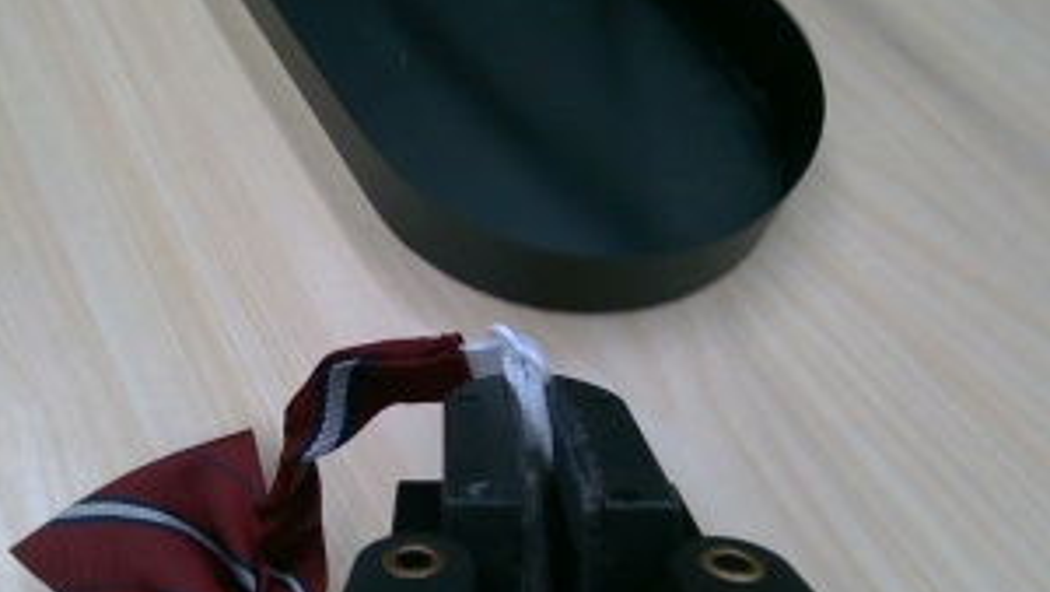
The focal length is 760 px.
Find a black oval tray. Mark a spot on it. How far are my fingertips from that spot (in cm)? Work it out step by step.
Where the fingertips would meet: at (510, 426), depth ≈ 11.2 cm
Black oval tray: at (568, 106), depth ≈ 27.1 cm
Ahead = object depth − fingertip depth = 27.1 − 11.2 = 15.9 cm
Right of the fingertips ≈ 3.3 cm
Down from the fingertips ≈ -10.4 cm
Total distance = √(ahead² + right² + down²) = √(15.9² + 3.3² + (-10.4)²) = 19.3 cm
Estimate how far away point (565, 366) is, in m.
0.225
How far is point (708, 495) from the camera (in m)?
0.209
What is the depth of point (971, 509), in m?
0.212
